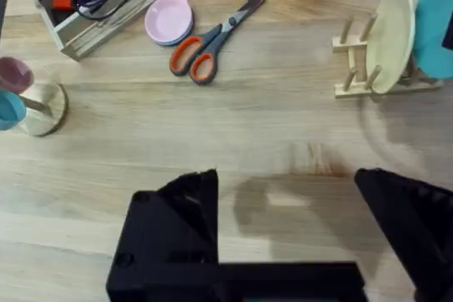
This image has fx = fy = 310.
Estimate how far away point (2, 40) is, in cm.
58.5
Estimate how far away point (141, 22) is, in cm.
51.6
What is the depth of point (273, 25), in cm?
45.9
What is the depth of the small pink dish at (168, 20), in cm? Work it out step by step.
Real span ≈ 8.0 cm
Edge pixels: (144, 23), (192, 23)
Apparent span = 192 - 144 = 48 px
Distance = focal length * real span / apparent span = 310 * 8.0 / 48 = 51.7 cm
